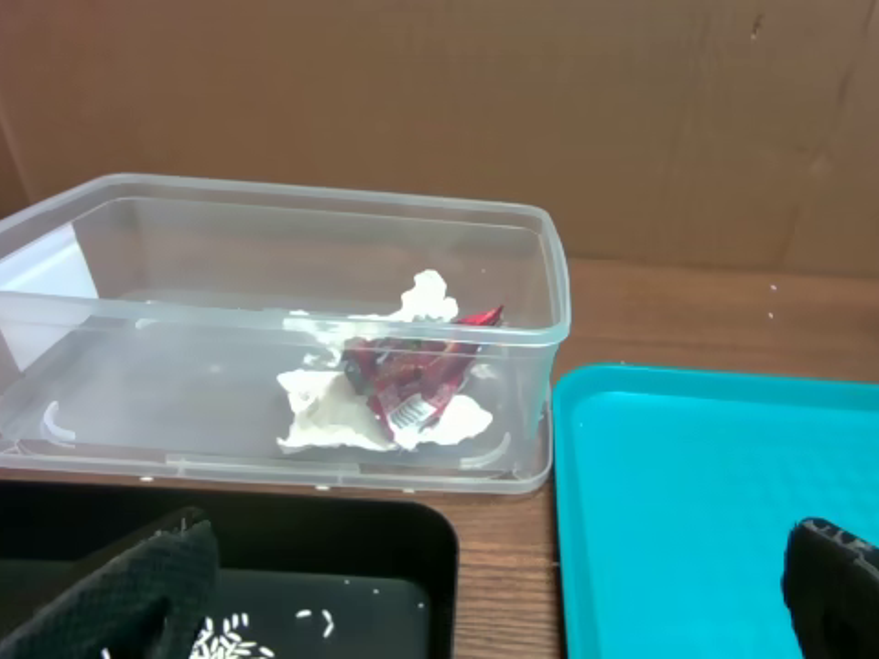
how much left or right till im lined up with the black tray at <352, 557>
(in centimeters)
It comes to 6.8 centimeters left.
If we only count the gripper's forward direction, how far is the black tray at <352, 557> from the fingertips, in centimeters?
12.5 centimeters or so.
